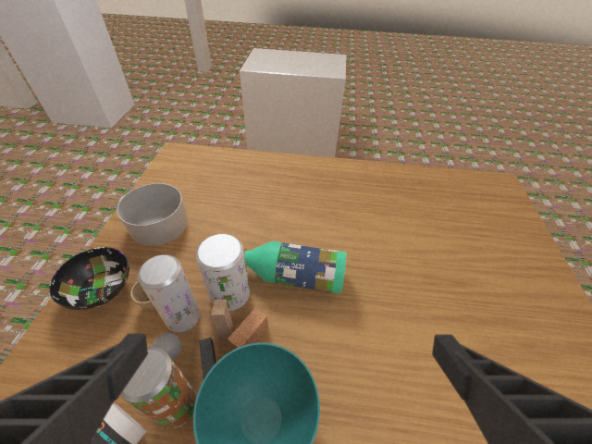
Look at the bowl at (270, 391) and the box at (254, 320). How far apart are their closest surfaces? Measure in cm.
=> 1.8 cm.
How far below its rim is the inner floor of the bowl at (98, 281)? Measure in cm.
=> 3.8 cm.
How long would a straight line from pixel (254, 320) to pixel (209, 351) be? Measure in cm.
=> 7.5 cm.
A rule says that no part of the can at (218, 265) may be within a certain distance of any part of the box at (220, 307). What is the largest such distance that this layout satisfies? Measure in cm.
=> 2.1 cm.
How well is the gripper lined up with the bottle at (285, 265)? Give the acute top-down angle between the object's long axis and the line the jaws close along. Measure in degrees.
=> 10 deg.
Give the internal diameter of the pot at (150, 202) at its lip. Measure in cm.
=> 11.2 cm.
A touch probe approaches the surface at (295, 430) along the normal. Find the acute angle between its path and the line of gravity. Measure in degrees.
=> 44 deg.
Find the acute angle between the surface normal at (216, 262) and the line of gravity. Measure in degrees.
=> 1 deg.
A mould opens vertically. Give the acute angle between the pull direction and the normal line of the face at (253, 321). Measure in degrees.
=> 1 deg.
